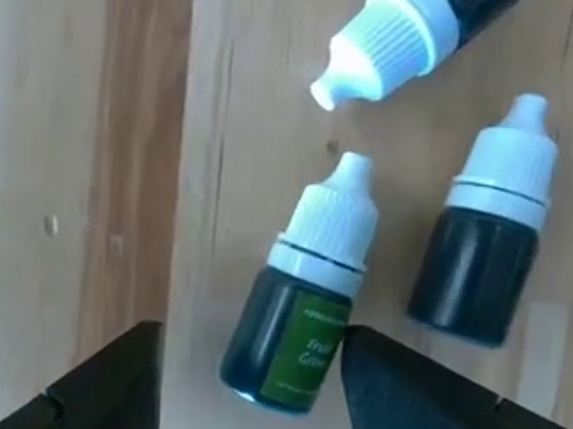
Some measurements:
From the camera's view, which side of the dark bottle seen at <482, 248> should I push, right or left, to slide it toward the white cap seen at <392, 44>? -> right
Which direction, right or left as seen by the camera, moves the white cap seen at <392, 44> horizontally farther from the dark bottle seen at <482, 248>? -> left
Reading the photo as a north-up map, which of the dark bottle seen at <482, 248> or the white cap seen at <392, 44> would you reach first when walking in from its southern edge? -> the dark bottle
With a dark bar growing down from the image's top, would the dark bottle seen at <482, 248> stay uncovered longer than the white cap seen at <392, 44>? -> yes
